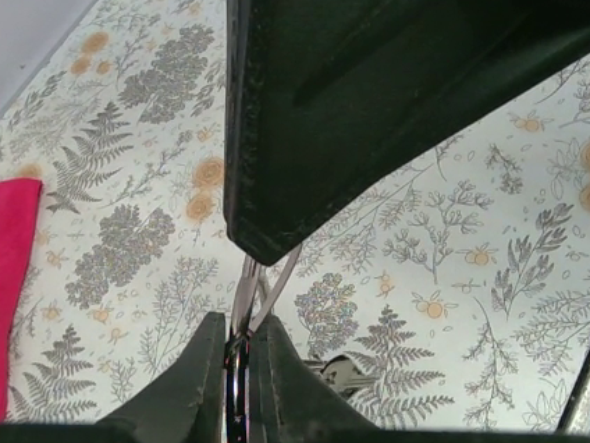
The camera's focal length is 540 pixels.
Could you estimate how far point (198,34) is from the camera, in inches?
26.5
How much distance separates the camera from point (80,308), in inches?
20.2
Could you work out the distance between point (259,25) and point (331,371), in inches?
14.5
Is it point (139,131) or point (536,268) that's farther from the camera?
point (139,131)
